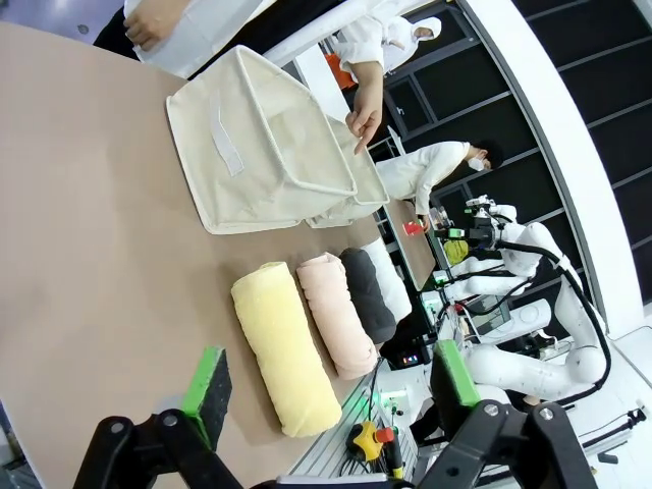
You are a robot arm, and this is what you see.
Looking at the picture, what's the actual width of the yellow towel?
Just about 0.074 metres.
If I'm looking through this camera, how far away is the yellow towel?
It's 0.424 metres away.
